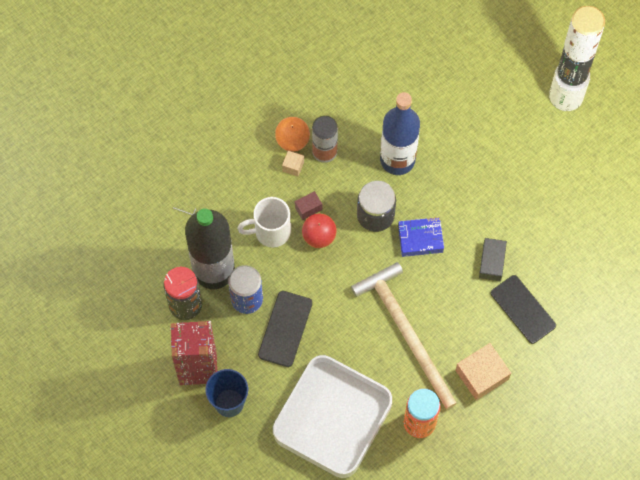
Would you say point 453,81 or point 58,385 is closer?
point 58,385

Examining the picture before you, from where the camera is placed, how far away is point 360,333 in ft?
11.915

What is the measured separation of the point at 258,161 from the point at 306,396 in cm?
53.0

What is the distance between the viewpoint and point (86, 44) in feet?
12.675

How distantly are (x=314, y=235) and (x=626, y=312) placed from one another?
66.5cm

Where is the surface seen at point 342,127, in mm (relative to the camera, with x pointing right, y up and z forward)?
(48, 242, 3794)

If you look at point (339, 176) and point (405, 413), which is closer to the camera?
point (405, 413)

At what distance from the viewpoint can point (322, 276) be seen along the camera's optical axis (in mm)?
3675

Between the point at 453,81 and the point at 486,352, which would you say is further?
the point at 453,81

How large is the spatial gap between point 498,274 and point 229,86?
720mm

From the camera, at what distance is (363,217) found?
3.654 m

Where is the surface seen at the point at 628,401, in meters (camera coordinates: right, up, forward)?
(0.627, -0.328, 3.581)

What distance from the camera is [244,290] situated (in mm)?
3536

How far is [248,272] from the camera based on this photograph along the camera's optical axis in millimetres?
3549

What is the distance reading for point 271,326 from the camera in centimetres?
362.8

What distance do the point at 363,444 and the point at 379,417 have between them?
65 millimetres

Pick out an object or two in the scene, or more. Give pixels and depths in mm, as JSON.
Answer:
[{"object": "can", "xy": [324, 139], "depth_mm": 3645}, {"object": "box", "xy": [420, 237], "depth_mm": 3675}]

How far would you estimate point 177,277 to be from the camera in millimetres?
3517
